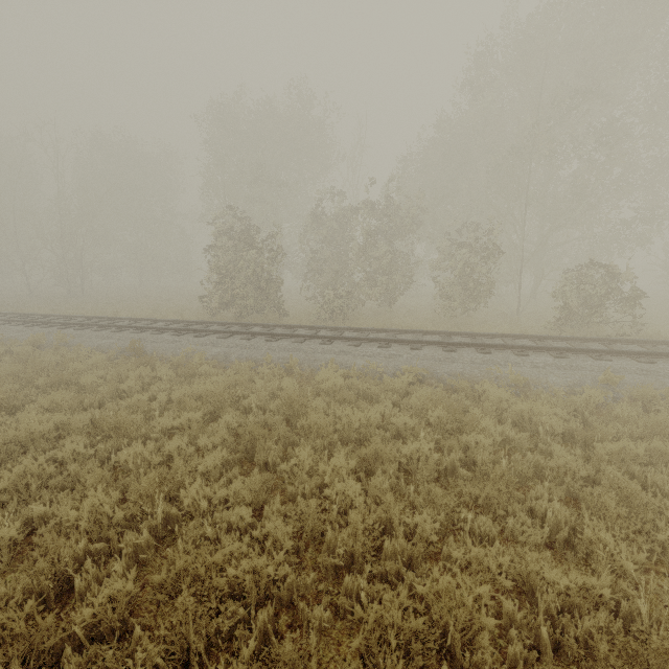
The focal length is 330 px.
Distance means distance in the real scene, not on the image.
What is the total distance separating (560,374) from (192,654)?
9.13 metres

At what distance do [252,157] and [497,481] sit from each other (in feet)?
90.4

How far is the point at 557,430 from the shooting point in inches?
242

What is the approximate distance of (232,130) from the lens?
24.6 m

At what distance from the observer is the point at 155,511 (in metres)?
4.56

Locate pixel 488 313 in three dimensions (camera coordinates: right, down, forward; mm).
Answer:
(8203, -1140, 17797)

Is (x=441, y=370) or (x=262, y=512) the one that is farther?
(x=441, y=370)

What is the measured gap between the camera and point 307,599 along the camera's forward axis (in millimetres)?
3520

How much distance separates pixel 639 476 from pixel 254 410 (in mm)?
6770

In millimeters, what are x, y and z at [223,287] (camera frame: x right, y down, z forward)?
(-5720, -2390, 17188)

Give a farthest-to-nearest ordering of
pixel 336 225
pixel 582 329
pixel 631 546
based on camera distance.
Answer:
pixel 336 225, pixel 582 329, pixel 631 546

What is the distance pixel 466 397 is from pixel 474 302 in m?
8.46

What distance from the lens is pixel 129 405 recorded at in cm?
736

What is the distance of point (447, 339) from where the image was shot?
454 inches

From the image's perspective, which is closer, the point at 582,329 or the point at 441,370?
the point at 441,370

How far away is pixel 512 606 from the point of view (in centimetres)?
313

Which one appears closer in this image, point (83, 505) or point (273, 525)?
point (273, 525)

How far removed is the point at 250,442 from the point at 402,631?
12.4 feet

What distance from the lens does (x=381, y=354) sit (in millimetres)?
10258

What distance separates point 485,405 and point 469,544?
13.0 ft

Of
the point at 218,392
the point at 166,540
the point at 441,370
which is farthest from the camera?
the point at 441,370
